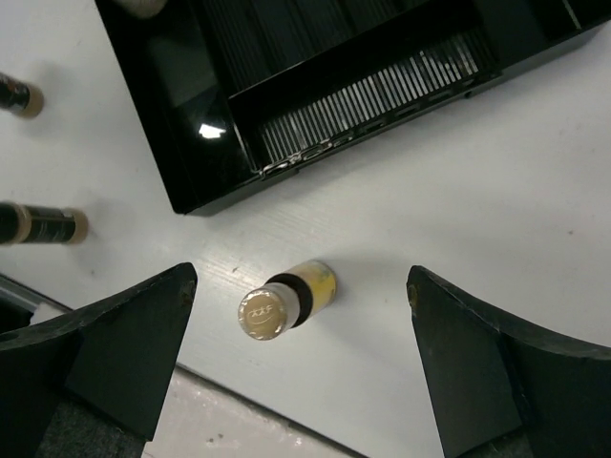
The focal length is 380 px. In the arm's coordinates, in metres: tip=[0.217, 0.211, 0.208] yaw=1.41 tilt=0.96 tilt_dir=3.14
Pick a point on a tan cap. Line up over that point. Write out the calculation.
Tan cap: at (268, 312)
Where the gripper would land: (357, 261)
Offset right in the picture ≈ -0.030 m
Offset up in the picture ≈ -0.023 m
Picture right, in the arm's axes = (cos(yaw), sin(yaw)) = (cos(1.41), sin(1.41)) = (0.160, 0.987)
Picture up, in the arm's axes = (-sin(yaw), cos(yaw)) = (-0.987, 0.160)
Move = offset right × picture right + offset up × picture up = -0.030 × (0.160, 0.987) + (-0.023) × (-0.987, 0.160) = (0.018, -0.033) m
Goal = tip + move = (0.217, 0.211) + (0.018, -0.033) = (0.235, 0.178) m
Distance to move = √(0.018² + (-0.033)²) = 0.038 m
Lined up already (within 0.02 m)? 0.038 ≥ 0.02, so no
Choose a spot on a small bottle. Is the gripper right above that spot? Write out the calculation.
Small bottle: at (24, 223)
Where the gripper would land: (357, 261)
Offset right in the picture ≈ -0.285 m
Offset up in the picture ≈ 0.034 m
Picture right, in the arm's axes = (cos(yaw), sin(yaw)) = (cos(1.41), sin(1.41)) = (0.160, 0.987)
Picture up, in the arm's axes = (-sin(yaw), cos(yaw)) = (-0.987, 0.160)
Move = offset right × picture right + offset up × picture up = -0.285 × (0.160, 0.987) + 0.034 × (-0.987, 0.160) = (-0.079, -0.276) m
Goal = tip + move = (0.217, 0.211) + (-0.079, -0.276) = (0.138, -0.065) m
Distance to move = √((-0.079)² + (-0.276)²) = 0.287 m
Lined up (within 0.02 m)? 0.287 ≥ 0.02, so no
